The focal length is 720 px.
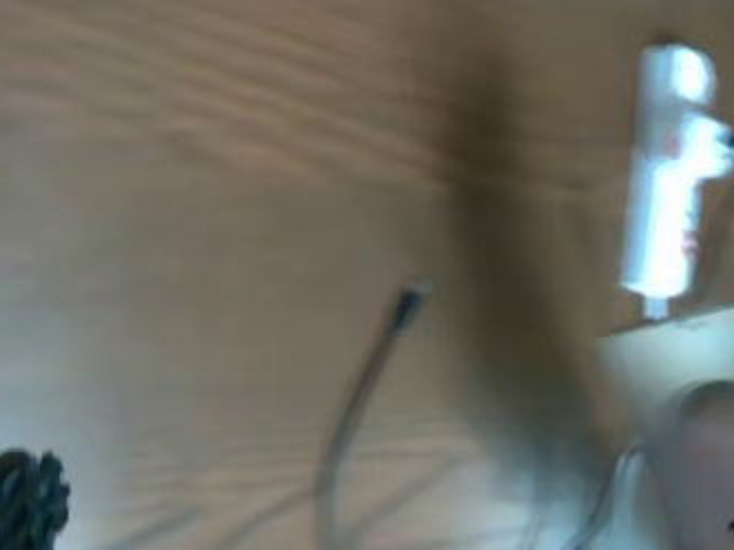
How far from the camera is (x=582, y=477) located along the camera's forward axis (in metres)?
0.600

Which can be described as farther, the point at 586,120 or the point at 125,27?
the point at 586,120

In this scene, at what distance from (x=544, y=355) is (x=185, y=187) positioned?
0.311 m

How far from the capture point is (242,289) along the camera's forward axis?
384 millimetres

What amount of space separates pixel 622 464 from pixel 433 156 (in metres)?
0.357

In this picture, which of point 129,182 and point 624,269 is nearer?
point 129,182

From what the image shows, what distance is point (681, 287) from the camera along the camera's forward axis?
25.82 inches

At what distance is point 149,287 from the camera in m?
0.354

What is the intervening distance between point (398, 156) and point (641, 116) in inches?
10.29

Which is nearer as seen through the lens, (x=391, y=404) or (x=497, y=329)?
(x=391, y=404)

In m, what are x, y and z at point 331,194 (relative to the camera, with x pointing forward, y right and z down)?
(0.410, -0.020, -0.046)

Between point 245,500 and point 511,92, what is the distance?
0.310m

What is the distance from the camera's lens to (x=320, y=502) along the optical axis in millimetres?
436

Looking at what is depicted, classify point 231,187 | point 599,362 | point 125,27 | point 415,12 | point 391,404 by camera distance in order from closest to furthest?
1. point 125,27
2. point 231,187
3. point 415,12
4. point 391,404
5. point 599,362

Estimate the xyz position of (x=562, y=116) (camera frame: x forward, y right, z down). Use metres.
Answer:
(0.522, 0.144, -0.117)

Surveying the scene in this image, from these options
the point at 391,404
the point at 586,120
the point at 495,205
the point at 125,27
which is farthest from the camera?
the point at 586,120

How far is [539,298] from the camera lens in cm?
53.5

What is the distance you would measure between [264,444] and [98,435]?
92 millimetres

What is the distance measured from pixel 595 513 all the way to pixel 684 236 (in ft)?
0.821

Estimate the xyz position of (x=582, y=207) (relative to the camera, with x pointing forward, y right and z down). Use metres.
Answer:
(0.551, 0.167, -0.053)

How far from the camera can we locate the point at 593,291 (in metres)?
0.574

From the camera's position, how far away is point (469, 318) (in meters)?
0.491

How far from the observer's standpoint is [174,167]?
353 millimetres
